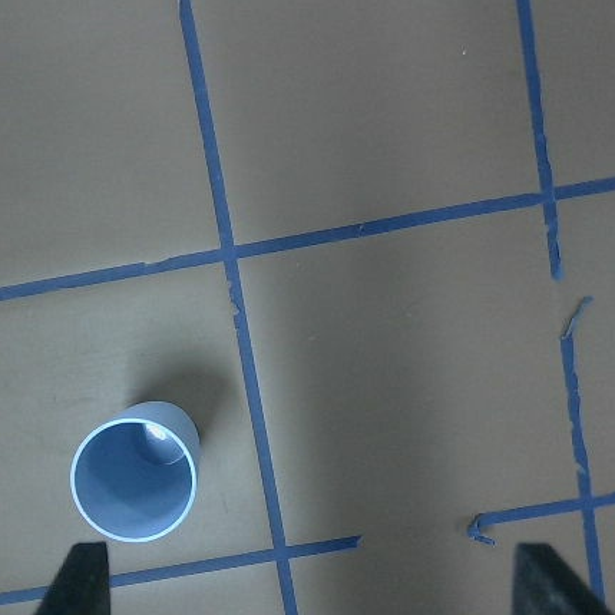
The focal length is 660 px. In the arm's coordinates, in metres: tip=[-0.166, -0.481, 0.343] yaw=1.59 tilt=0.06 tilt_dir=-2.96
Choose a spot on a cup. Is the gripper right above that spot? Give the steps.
Cup: pixel (134, 465)
Where the gripper would land: (279, 370)
Error right in the picture ≈ -0.112 m
Error up in the picture ≈ -0.068 m
Picture right, in the arm's axes = (cos(yaw), sin(yaw)) = (cos(1.59), sin(1.59)) = (-0.019, 1.000)
Picture up, in the arm's axes = (-sin(yaw), cos(yaw)) = (-1.000, -0.019)
Move = error right × picture right + error up × picture up = -0.112 × (-0.019, 1.000) + (-0.068) × (-1.000, -0.019) = (0.070, -0.111) m
New position = tip + move = (-0.166, -0.481) + (0.070, -0.111) = (-0.096, -0.592) m
Length of the move = √(0.070² + (-0.111)²) = 0.131 m
Lined up (within 0.02 m)? 0.131 ≥ 0.02, so no
